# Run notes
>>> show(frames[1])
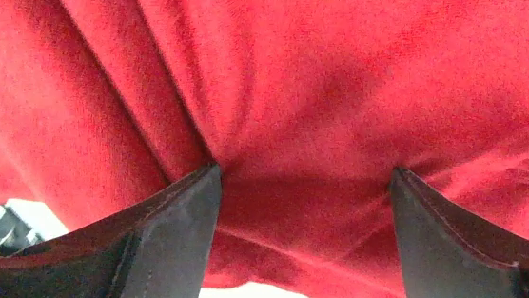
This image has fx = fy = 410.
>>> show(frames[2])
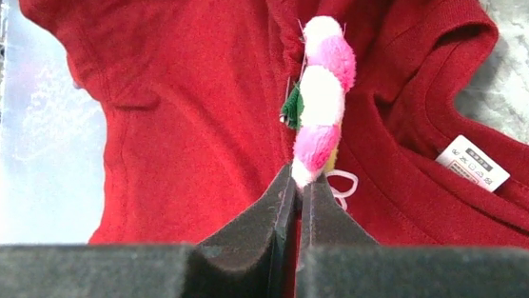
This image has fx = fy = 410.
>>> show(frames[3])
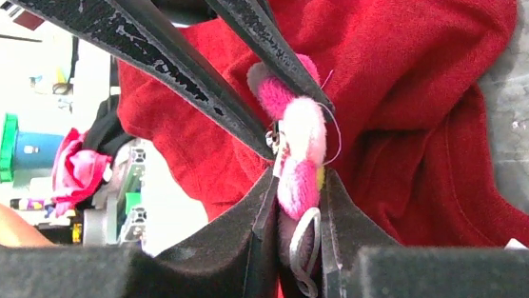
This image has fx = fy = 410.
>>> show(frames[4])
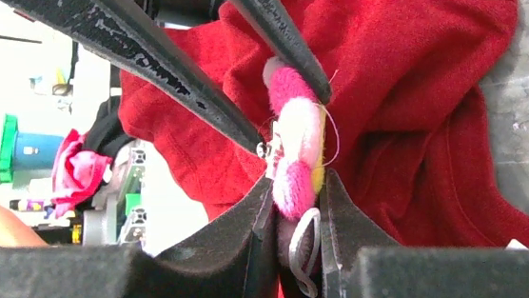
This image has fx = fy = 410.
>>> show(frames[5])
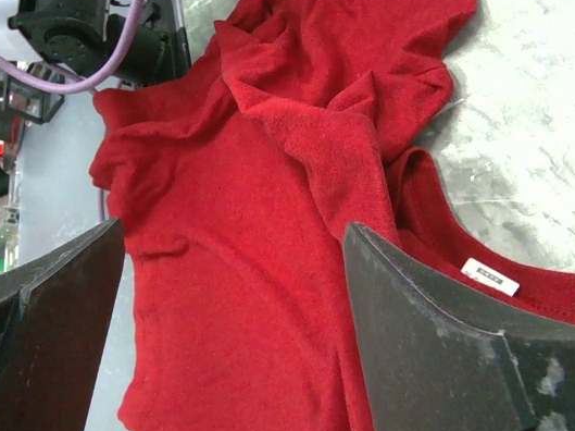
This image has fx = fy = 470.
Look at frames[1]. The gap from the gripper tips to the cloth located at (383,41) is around 61 mm.
